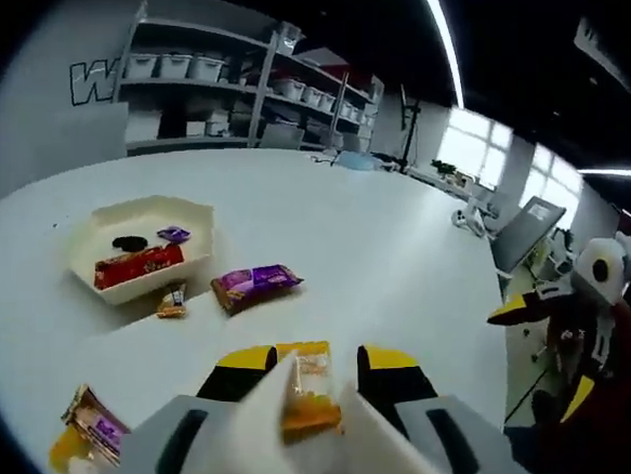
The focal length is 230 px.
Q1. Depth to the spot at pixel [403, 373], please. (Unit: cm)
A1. Estimated at 7.1 cm.

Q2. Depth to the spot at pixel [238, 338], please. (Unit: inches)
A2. Roughly 6.3 in.

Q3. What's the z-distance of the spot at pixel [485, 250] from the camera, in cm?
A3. Close to 49.9 cm.

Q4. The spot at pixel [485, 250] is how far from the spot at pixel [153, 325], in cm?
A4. Around 69.7 cm, point to point.

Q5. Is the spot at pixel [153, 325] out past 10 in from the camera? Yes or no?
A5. no

